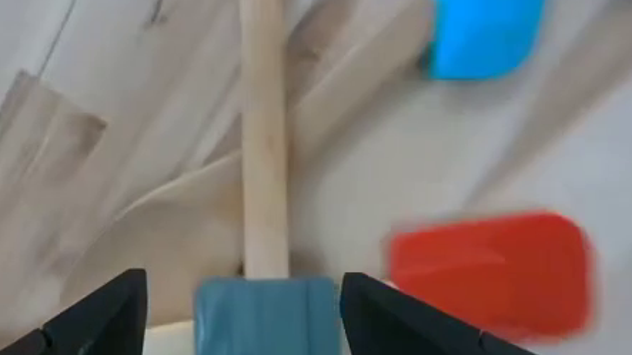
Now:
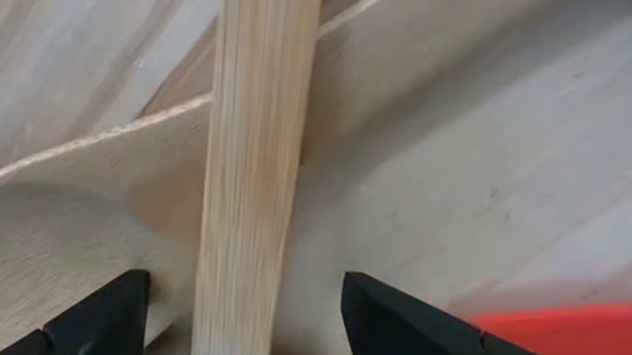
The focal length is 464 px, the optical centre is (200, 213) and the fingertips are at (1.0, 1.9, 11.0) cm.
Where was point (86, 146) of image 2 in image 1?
[185, 178]
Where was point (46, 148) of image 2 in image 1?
[162, 185]
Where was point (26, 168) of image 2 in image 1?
[153, 196]
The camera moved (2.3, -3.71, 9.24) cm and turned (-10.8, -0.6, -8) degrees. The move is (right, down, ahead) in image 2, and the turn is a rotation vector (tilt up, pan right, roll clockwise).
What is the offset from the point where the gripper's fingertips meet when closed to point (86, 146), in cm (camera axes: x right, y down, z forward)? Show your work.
Same point in image 1: (185, 178)
Lens distortion: small
With the camera's turn undone = (185, 178) rotated by (10.8, 0.6, 8) degrees = (201, 87)
Shift in x = 201 - 86 = 115 px
Pixels from centre = 201 - 200 = 1 px
Depth = (focal length * move right - pixels from centre * move ahead) / shift = (464 * 2.3 - 1 * 9.24) / 115 = (1067.2 - 9.24) / 115 = 1057.96 / 115 = 9.2 cm
Right of the camera = (x - centre x) * depth / focal length = (86 - 200) * 9.2 / 464 = -2.3 cm
Down from the camera = (y - centre y) * depth / focal length = (146 - 213) * 9.2 / 464 = -1.3 cm
Offset = (right, down, depth) - fingertips = (-2.3, -1.3, 9.2) - (1.0, 1.9, 11.0) = (-3.3, -3.2, -1.8) cm
If I closed now, would that point be between the fingertips? no
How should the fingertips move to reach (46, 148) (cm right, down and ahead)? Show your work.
Same point in image 1: (162, 185)
Lens distortion: small
With the camera's turn undone = (162, 185) rotated by (10.8, 0.6, 8) degrees = (176, 91)
Shift in x = 176 - 46 = 130 px
Pixels from centre = 176 - 200 = -24 px
Depth = (focal length * move right - pixels from centre * move ahead) / shift = (464 * 2.3 - (-24) * 9.24) / 130 = (1067.2 - (-221.76)) / 130 = 1288.96 / 130 = 9.9 cm
Right of the camera = (x - centre x) * depth / focal length = (46 - 200) * 9.9 / 464 = -3.3 cm
Down from the camera = (y - centre y) * depth / focal length = (148 - 213) * 9.9 / 464 = -1.4 cm
Offset = (right, down, depth) - fingertips = (-3.3, -1.4, 9.9) - (1.0, 1.9, 11.0) = (-4.3, -3.3, -1.1) cm
If I closed now, would that point be between the fingertips? no
